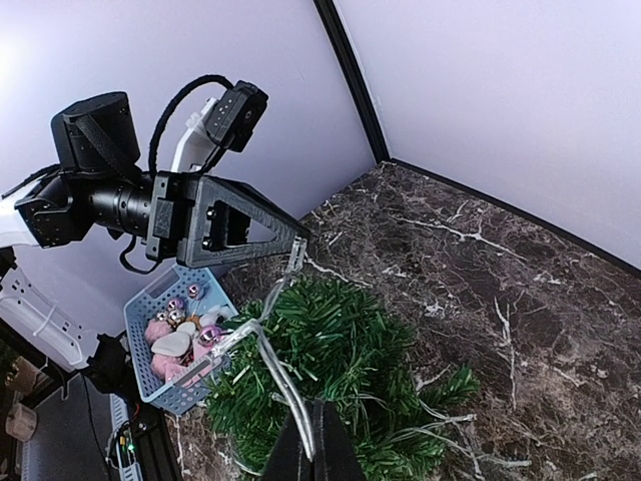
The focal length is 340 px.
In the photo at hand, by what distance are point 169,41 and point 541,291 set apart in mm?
757

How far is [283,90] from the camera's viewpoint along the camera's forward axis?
691mm

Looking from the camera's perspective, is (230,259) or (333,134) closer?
(230,259)

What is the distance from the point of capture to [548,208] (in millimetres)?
499

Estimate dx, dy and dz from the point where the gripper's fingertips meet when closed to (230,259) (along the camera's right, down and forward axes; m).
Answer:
(-0.058, -0.039, 0.149)

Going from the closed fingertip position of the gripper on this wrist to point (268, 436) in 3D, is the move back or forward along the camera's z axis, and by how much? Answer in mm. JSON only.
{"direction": "forward", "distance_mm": 98}

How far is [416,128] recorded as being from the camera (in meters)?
0.702

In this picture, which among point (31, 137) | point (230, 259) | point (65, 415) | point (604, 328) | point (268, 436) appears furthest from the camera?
point (65, 415)

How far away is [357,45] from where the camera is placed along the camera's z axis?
26.60 inches

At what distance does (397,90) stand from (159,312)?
70.2 centimetres

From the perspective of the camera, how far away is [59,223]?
0.834ft

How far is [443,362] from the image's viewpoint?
413 millimetres

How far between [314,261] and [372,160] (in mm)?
368

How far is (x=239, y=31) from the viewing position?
1.938 ft

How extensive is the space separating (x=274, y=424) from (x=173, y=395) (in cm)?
35.4

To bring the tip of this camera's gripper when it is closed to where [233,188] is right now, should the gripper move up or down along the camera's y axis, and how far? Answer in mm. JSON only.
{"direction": "up", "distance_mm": 89}

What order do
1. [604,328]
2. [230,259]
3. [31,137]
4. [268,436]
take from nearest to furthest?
[268,436], [230,259], [604,328], [31,137]

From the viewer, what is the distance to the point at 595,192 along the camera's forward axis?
15.42 inches

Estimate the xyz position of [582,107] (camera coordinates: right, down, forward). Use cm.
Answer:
(36.7, -18.0, 33.9)

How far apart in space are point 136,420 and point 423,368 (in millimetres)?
499

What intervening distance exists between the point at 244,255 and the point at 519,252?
1.472 feet

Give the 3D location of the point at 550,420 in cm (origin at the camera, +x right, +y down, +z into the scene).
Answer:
(27.7, 20.7, 29.3)

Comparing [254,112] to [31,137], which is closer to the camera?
[254,112]

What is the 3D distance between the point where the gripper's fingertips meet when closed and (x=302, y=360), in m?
0.092

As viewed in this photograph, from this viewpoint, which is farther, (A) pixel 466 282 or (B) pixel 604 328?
(A) pixel 466 282

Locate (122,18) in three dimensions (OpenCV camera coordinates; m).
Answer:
(-0.344, -0.406, 0.470)

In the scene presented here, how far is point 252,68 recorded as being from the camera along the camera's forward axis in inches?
25.11
